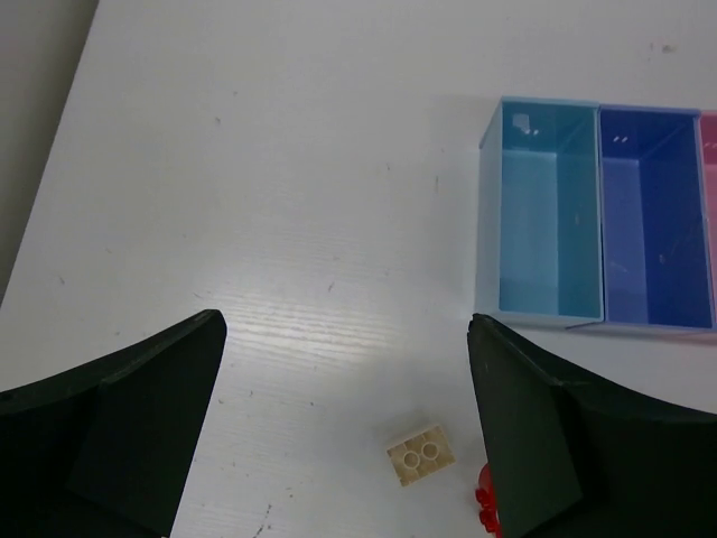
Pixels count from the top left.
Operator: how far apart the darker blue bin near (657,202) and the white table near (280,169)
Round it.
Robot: Somewhere around 33 cm.
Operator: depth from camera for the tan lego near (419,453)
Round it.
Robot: 33 cm or so.
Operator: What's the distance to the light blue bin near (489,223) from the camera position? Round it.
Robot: Around 35 cm.
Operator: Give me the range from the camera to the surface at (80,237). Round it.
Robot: The camera is 40 cm from the surface at (80,237).
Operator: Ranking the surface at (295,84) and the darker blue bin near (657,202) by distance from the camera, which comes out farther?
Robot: The surface at (295,84), I'd say.
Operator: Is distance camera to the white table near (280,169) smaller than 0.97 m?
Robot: Yes
